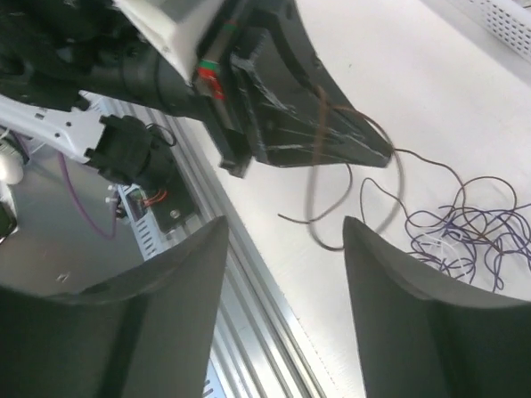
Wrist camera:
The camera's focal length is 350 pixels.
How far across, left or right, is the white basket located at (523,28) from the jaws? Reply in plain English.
For the white basket: 0.276 meters right.
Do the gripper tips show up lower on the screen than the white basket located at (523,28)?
Yes.
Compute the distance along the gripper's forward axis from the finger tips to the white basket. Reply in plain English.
0.315 meters more.
